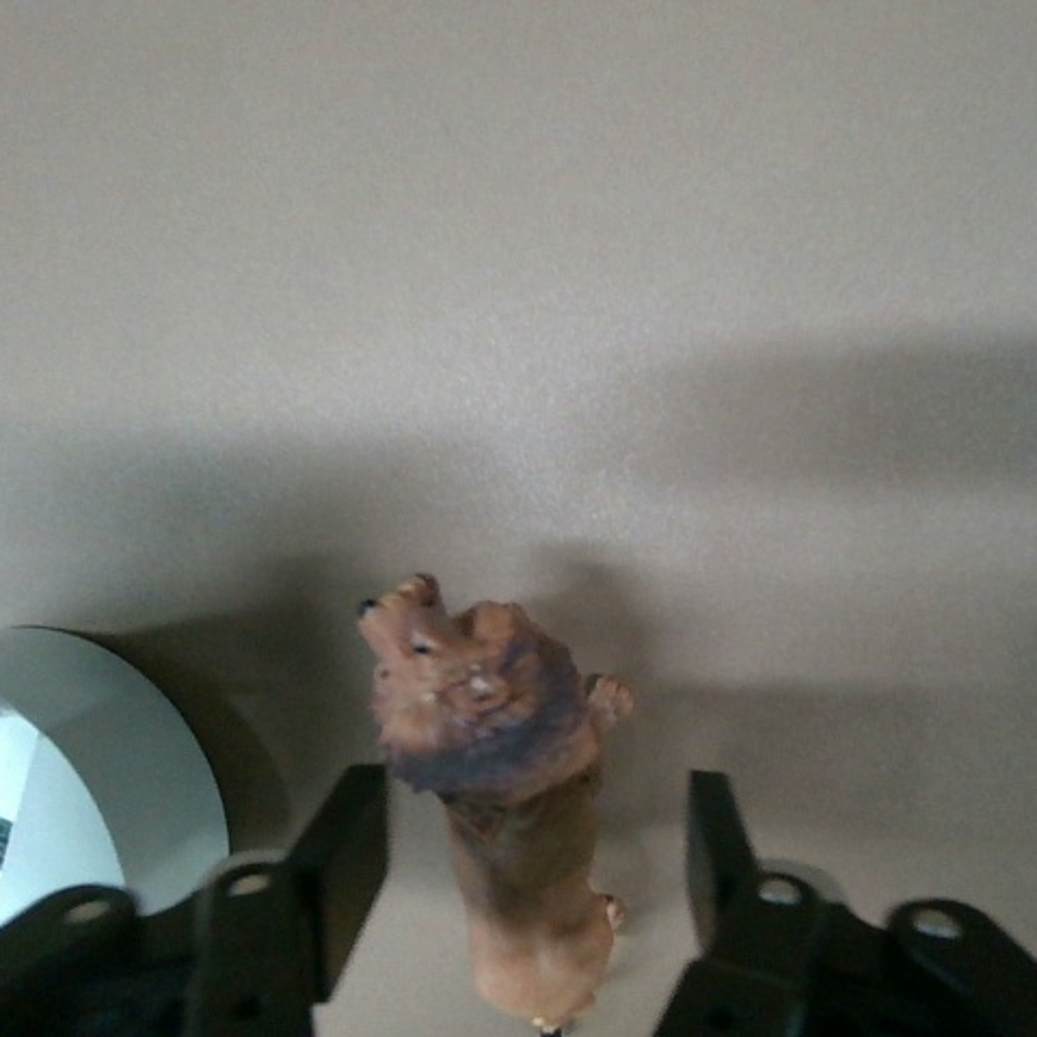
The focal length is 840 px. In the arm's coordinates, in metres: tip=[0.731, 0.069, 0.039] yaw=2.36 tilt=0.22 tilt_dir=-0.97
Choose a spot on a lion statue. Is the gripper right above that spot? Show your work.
Lion statue: pixel (502, 804)
Where the gripper would land: (535, 844)
Gap right in the image: about 0.001 m
Gap up in the image: about 0.016 m
Image right, in the arm's axes = (cos(yaw), sin(yaw)) = (cos(2.36), sin(2.36)) = (-0.710, 0.704)
Image up, in the arm's axes = (-sin(yaw), cos(yaw)) = (-0.704, -0.710)
Move = gap right * image right + gap up * image up = 0.001 * (-0.710, 0.704) + 0.016 * (-0.704, -0.710) = (-0.012, -0.011) m
Goal = tip + move = (0.731, 0.069) + (-0.012, -0.011) = (0.719, 0.058) m
Length of the move = sqrt((-0.012)^2 + (-0.011)^2) = 0.016 m
Lined up (within 0.02 m)? 0.016 < 0.02, so yes
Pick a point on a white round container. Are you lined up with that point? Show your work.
White round container: pixel (52, 789)
Where the gripper would land: (535, 844)
Gap right in the image: about -0.121 m
Gap up in the image: about 0.001 m
Image right, in the arm's axes = (cos(yaw), sin(yaw)) = (cos(2.36), sin(2.36)) = (-0.710, 0.704)
Image up, in the arm's axes = (-sin(yaw), cos(yaw)) = (-0.704, -0.710)
Move = gap right * image right + gap up * image up = -0.121 * (-0.710, 0.704) + 0.001 * (-0.704, -0.710) = (0.085, -0.086) m
Goal = tip + move = (0.731, 0.069) + (0.085, -0.086) = (0.816, -0.017) m
Length of the move = sqrt(0.085^2 + (-0.086)^2) = 0.121 m
Lined up (within 0.02 m)? 0.121 >= 0.02, so no
